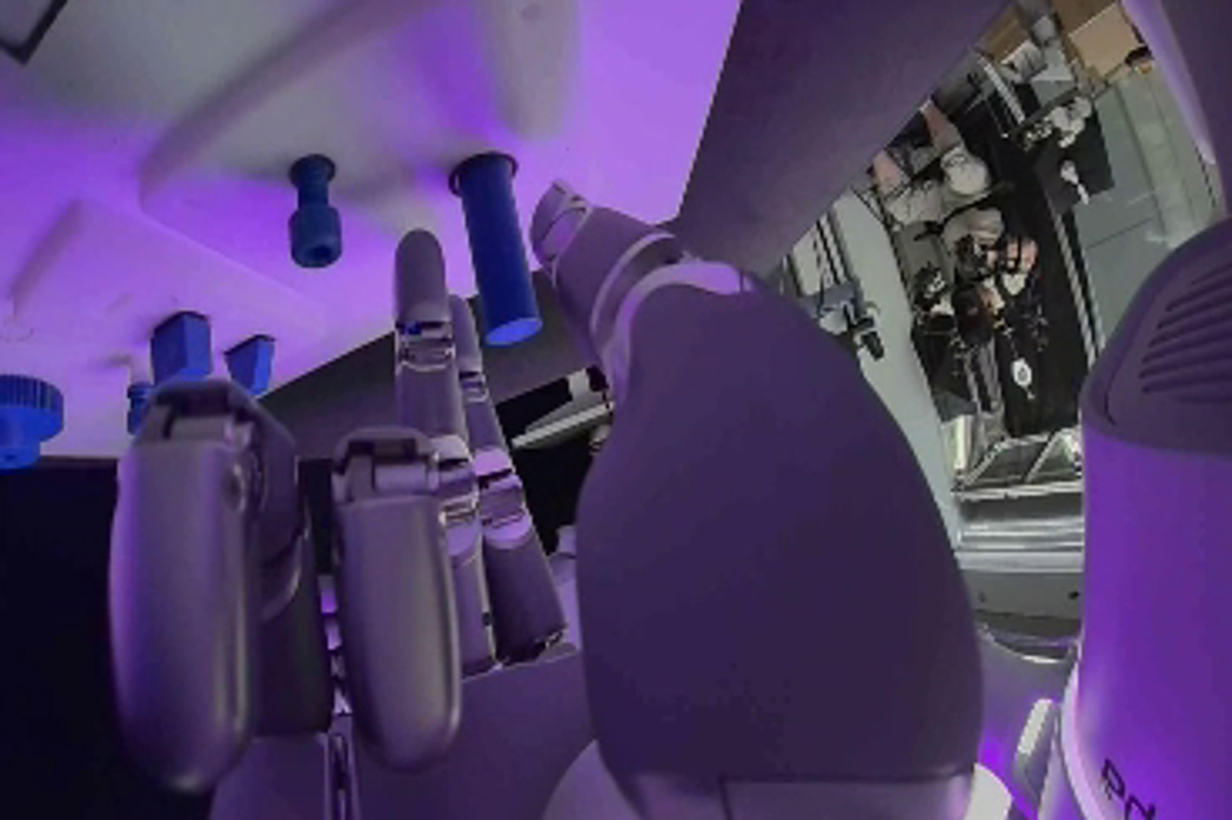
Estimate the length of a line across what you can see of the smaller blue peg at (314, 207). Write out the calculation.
True span ≈ 2.3 cm
Opposite edges: (314, 155), (314, 269)
Span in pixels = 269 − 155 = 114 px
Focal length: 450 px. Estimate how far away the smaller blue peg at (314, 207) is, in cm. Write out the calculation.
Distance = focal length × true span ÷ span in pixels = 450 × 2.3 ÷ 114 = 9.1 cm
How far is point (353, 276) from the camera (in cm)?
15.2
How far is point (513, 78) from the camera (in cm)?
9.8
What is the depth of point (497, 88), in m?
0.10
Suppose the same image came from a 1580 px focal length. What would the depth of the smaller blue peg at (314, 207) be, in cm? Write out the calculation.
Distance = focal length × true span ÷ span in pixels = 1580 × 2.3 ÷ 114 = 31.9 cm
